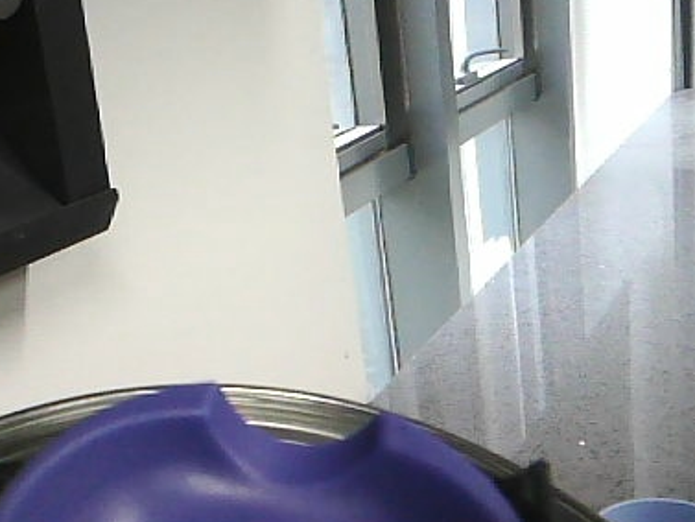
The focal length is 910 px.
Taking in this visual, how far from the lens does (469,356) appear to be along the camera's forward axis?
1.002 m

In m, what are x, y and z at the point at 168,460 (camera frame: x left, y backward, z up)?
(0.020, -0.102, -0.023)

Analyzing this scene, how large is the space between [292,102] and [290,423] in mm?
584

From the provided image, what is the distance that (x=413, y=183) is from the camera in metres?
1.807

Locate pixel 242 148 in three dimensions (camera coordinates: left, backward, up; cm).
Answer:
(8.2, -70.3, 8.8)

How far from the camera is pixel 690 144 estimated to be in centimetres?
183.8

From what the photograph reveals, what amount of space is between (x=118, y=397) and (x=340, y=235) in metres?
0.641

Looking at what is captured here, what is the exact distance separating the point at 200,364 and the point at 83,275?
0.144 metres

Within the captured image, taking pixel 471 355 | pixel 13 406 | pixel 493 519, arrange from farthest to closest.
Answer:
pixel 471 355, pixel 13 406, pixel 493 519

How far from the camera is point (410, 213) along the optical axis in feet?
5.978

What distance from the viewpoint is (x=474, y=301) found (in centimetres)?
116.2

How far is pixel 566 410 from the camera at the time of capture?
0.870 m

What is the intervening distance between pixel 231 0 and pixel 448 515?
623 mm

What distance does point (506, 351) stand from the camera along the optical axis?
3.304 feet

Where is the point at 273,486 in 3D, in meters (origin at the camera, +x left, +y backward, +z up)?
(0.008, -0.103, -0.026)

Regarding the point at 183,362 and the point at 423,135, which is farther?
the point at 423,135

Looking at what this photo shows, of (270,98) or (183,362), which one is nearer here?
(183,362)

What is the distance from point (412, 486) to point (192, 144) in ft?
1.869

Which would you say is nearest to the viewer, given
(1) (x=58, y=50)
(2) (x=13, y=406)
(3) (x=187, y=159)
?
(1) (x=58, y=50)

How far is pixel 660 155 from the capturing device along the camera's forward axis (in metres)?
1.784

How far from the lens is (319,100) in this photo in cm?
80.1

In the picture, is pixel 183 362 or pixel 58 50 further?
pixel 183 362
